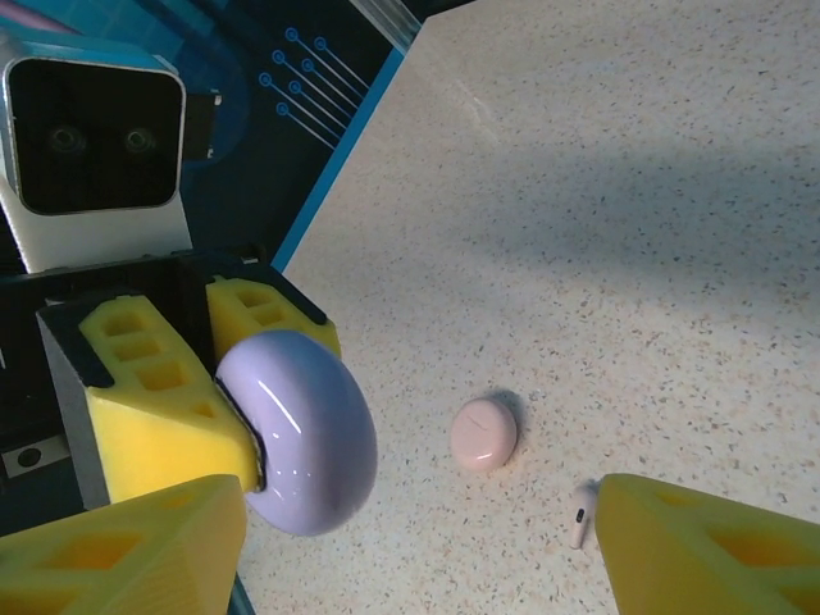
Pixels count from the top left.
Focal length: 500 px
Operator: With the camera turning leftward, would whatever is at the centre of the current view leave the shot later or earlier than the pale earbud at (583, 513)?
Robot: Later
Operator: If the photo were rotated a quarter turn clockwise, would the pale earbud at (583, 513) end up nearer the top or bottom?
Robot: Bottom
